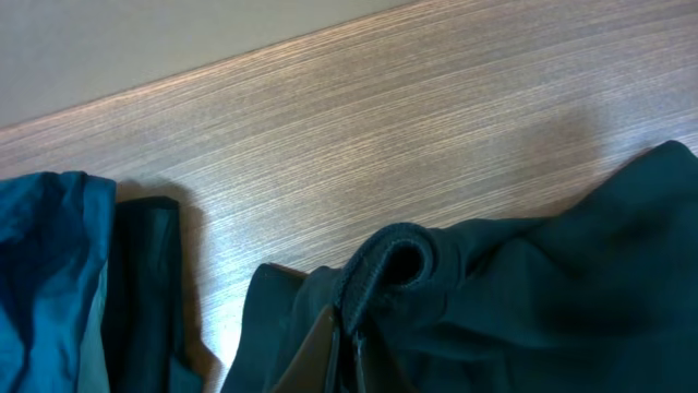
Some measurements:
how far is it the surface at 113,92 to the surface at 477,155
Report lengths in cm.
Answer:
40.3 centimetres
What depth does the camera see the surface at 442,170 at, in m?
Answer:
0.356 metres
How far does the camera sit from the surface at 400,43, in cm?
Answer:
38.8 centimetres
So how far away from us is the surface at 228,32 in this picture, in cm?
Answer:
35.8 centimetres
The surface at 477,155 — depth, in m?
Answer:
0.357 metres
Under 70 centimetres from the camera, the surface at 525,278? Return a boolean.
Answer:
true
